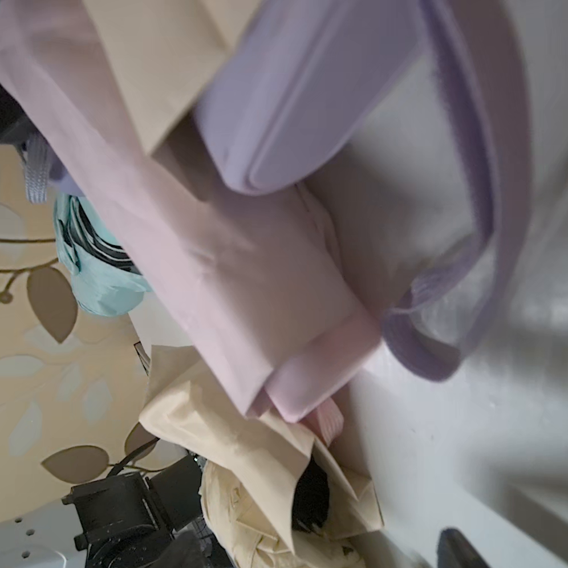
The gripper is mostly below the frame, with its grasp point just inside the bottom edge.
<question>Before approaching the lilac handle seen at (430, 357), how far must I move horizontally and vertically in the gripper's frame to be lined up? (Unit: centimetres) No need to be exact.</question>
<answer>right by 3 centimetres / up by 4 centimetres</answer>
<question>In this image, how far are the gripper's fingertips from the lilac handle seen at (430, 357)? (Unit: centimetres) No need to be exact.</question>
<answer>around 5 centimetres</answer>
